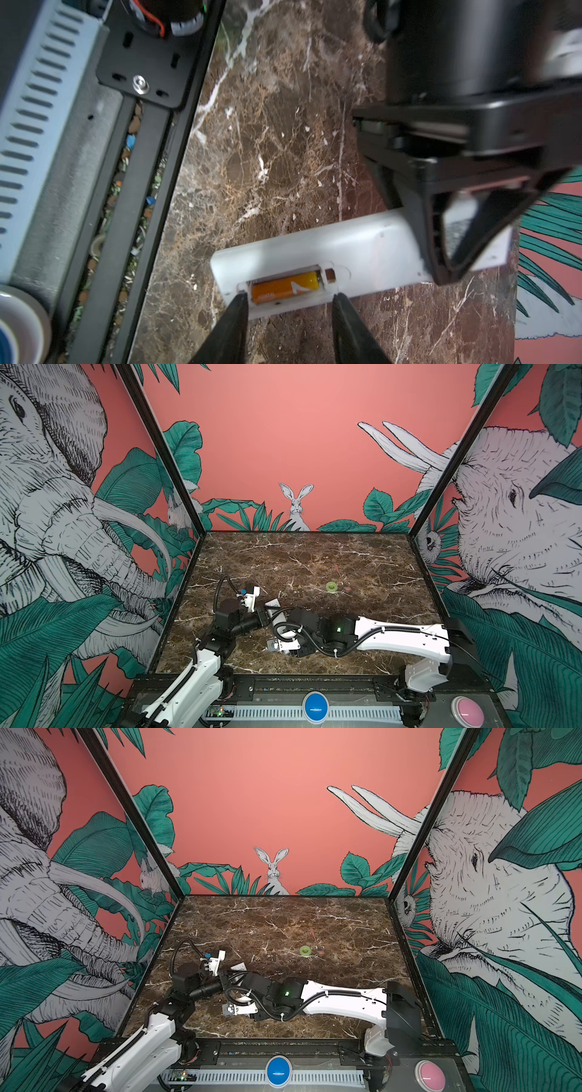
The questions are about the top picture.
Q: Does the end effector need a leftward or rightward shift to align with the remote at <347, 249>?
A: That's right.
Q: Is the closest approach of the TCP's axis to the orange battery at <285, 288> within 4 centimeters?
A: Yes
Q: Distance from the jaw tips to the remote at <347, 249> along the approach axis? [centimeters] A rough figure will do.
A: I'd say 3 centimeters.
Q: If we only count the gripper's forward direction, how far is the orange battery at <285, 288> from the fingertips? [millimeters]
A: 25 millimeters in the pointing direction.
